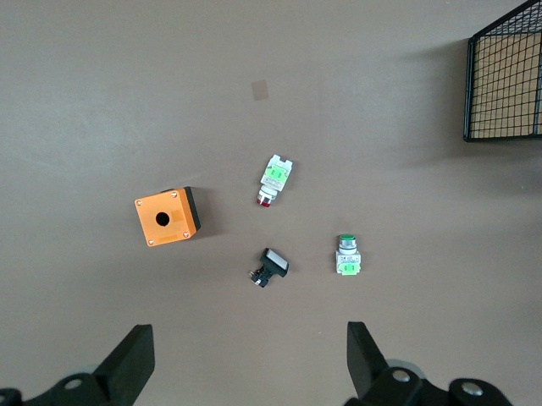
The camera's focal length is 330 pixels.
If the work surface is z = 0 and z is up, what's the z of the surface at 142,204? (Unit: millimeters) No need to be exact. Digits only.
62

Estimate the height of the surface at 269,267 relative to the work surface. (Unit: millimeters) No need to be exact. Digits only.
34

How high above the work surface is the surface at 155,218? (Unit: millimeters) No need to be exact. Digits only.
62

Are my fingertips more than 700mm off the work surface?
No

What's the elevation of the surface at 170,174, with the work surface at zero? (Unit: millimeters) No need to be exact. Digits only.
0

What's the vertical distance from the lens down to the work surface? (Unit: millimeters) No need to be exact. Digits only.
546

